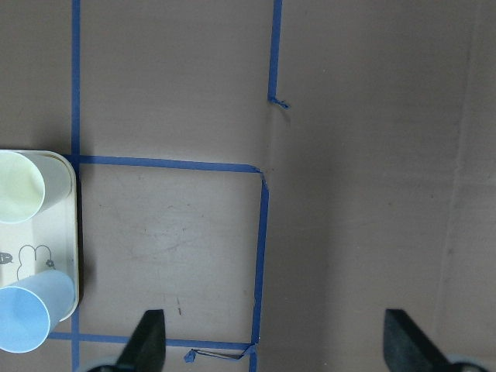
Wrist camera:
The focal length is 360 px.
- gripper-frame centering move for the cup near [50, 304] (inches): left 9.2, then down 3.8
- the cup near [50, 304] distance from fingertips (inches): 13.4
